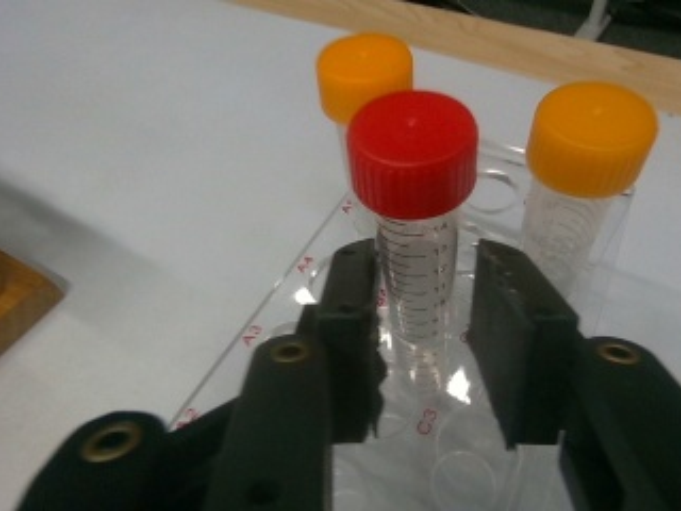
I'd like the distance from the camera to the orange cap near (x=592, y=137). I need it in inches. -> about 3.0 inches
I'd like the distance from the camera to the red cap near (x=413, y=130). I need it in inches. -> about 2.4 inches
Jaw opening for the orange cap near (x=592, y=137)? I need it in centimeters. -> about 2.0 centimeters
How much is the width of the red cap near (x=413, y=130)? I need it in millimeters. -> about 17 millimeters
